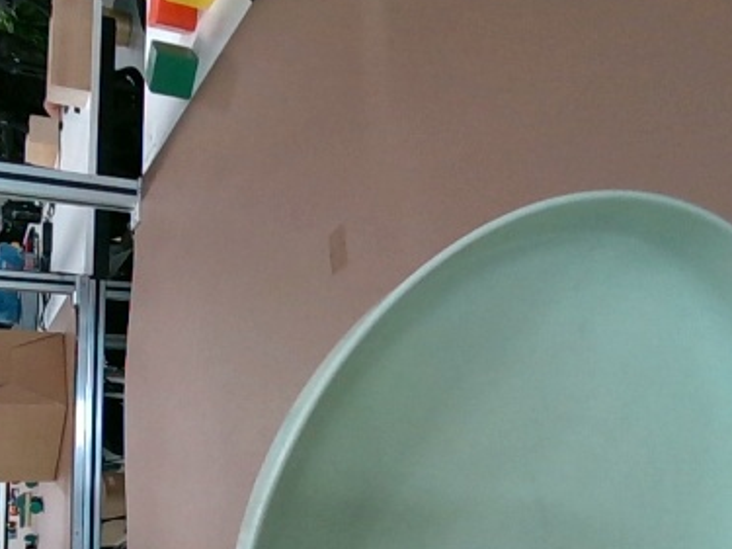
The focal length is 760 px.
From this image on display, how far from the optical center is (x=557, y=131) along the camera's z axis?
1.097 feet

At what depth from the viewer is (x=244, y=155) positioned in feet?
2.260

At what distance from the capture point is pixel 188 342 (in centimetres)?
80.6

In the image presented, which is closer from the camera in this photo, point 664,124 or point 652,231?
point 652,231

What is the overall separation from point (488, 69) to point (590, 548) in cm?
24.8

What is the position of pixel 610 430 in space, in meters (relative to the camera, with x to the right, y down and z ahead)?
(0.061, 0.040, 0.194)

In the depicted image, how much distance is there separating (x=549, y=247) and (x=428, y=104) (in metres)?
0.270

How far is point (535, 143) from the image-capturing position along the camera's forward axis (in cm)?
34.5

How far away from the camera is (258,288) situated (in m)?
0.629

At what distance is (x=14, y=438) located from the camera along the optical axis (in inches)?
65.39

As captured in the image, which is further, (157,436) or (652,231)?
(157,436)

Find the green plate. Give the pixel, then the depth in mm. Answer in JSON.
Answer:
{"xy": [578, 503], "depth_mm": 196}

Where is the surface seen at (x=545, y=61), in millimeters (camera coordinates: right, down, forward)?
(76, -91, 346)

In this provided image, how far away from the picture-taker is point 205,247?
0.773 m

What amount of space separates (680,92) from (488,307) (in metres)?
0.157

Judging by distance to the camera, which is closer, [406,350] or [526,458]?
[406,350]

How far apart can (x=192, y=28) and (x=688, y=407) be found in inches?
32.10

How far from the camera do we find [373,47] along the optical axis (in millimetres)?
488
